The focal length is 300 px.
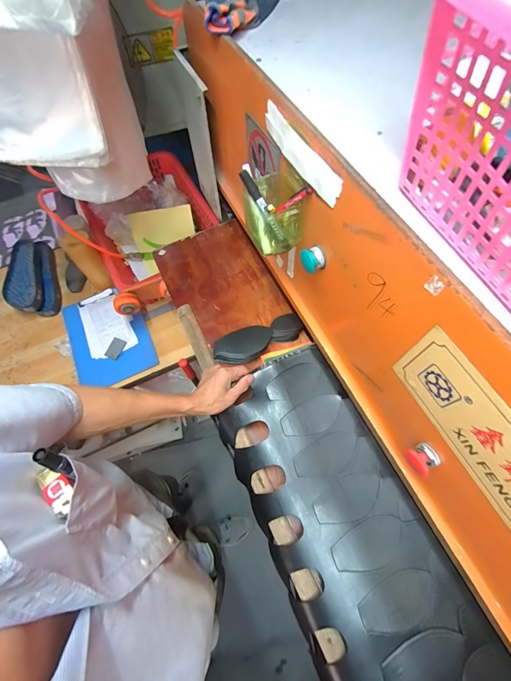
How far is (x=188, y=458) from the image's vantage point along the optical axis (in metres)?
1.440

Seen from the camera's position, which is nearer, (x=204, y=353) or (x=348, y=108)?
(x=348, y=108)

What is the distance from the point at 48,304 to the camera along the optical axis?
0.968m

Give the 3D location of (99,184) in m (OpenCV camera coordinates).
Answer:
(-0.297, -0.296, 0.573)

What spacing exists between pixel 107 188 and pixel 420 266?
57.8 centimetres

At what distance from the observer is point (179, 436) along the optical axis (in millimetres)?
1498

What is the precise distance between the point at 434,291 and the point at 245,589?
1.351 metres

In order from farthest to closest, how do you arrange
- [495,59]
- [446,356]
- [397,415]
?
[397,415] > [446,356] > [495,59]

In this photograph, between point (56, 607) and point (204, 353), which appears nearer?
point (56, 607)

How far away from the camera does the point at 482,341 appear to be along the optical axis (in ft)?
0.858

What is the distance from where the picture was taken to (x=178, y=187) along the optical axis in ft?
3.620

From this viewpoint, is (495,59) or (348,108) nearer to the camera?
(495,59)

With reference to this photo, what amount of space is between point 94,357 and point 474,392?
3.007 ft

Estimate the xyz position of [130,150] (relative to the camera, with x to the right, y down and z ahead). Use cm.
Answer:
(-23.9, -36.4, 57.7)

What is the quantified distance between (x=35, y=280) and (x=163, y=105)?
0.765m

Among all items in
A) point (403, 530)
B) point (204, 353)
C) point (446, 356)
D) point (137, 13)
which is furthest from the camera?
point (137, 13)

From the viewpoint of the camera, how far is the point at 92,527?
307mm

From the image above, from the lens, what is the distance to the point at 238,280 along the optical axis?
0.763 meters

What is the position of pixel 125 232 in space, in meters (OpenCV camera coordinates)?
(-0.417, -0.347, 0.966)

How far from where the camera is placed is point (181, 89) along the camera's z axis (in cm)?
102.8

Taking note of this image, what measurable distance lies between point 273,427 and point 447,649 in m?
0.378

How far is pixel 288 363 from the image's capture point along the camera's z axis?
60.6 cm

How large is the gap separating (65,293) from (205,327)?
0.625m
